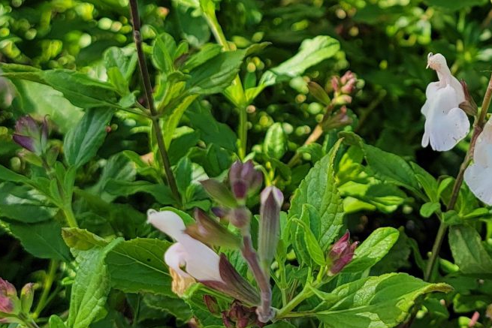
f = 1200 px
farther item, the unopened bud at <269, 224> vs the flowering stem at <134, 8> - the flowering stem
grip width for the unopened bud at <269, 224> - 4 mm
